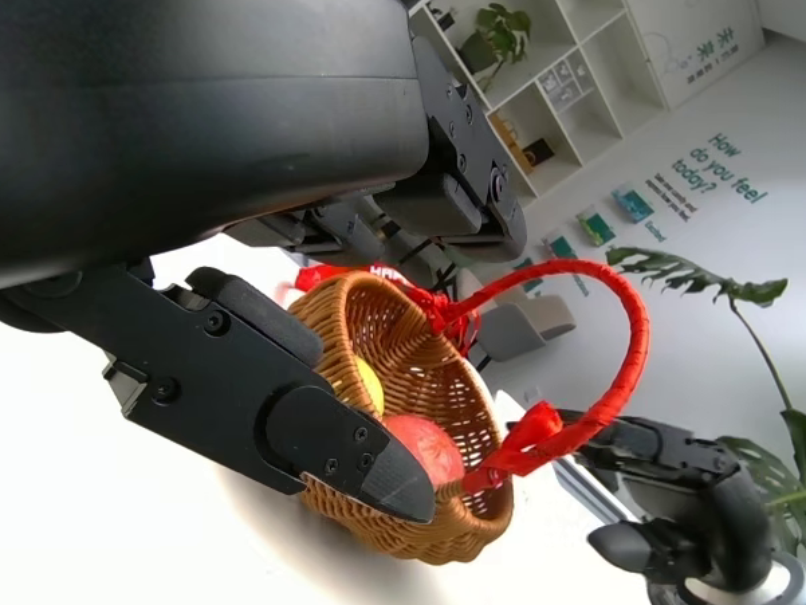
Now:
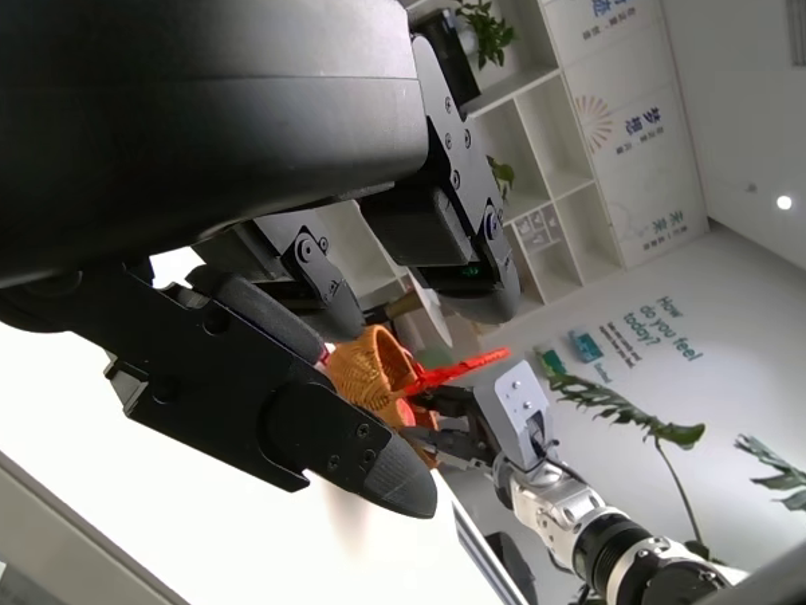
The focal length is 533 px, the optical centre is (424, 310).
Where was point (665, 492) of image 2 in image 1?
[737, 348]
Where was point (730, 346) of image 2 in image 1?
[799, 179]
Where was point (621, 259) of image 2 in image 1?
[663, 99]
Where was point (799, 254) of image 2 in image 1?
out of view
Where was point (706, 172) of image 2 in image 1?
out of view
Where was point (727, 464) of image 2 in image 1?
out of view
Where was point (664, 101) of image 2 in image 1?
out of view
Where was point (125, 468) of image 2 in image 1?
out of view
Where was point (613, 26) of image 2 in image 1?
out of view
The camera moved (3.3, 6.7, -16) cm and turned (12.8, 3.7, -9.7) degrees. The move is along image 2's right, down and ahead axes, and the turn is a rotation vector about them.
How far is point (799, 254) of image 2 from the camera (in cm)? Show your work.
Same point in image 1: out of view, so can't triangulate
Depth by eye ~ 320.5 cm
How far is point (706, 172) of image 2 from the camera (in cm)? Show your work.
Same point in image 1: out of view, so can't triangulate
Depth by eye ~ 376.1 cm
